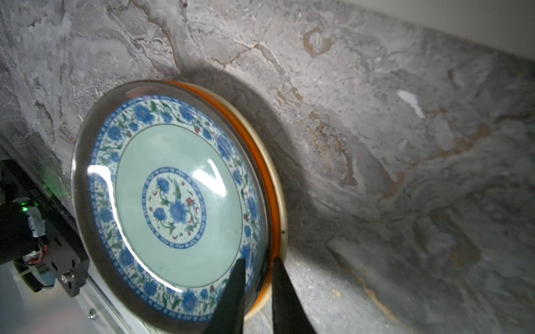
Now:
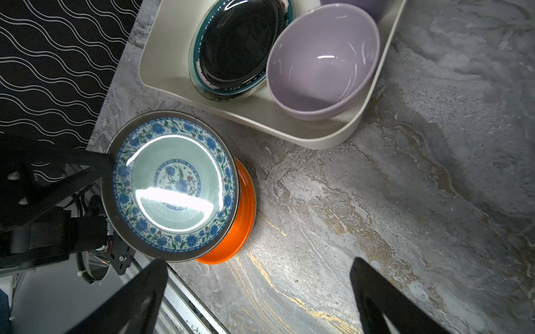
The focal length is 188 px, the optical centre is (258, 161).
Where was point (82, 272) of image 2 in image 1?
[22, 274]
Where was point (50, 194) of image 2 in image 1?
moved
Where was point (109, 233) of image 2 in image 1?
[36, 234]
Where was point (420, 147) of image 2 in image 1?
out of view
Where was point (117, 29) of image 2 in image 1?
out of view
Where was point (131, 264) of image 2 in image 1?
[87, 282]
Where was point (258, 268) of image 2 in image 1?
out of view
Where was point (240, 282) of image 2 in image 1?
out of view
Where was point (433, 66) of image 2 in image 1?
out of view
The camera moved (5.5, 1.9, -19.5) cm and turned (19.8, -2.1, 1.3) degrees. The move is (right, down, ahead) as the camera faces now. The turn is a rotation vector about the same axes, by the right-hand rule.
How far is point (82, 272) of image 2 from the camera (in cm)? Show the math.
In image 1: (22, 274)
Lens distortion: small, but non-square pixels can throw off triangulation
Estimated depth ≈ 40.9 cm
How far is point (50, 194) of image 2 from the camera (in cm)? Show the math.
In image 1: it moved, so can't triangulate
Estimated depth ≈ 17.1 cm
